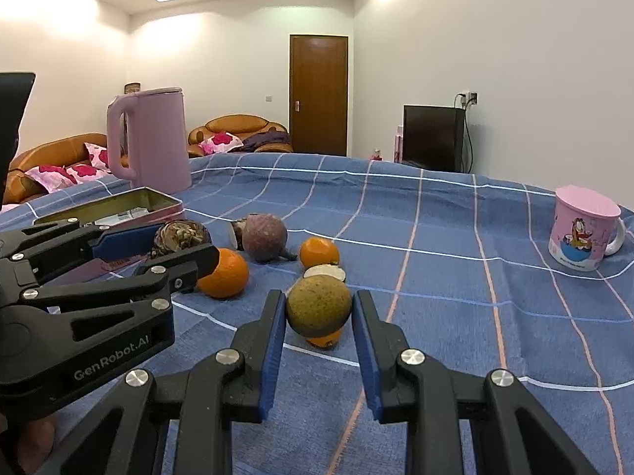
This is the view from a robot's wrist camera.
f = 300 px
<question>Could you estimate how far the greenish-brown fruit located at (319, 300) is from the camera? A rough figure will do.</question>
<answer>11 cm</answer>
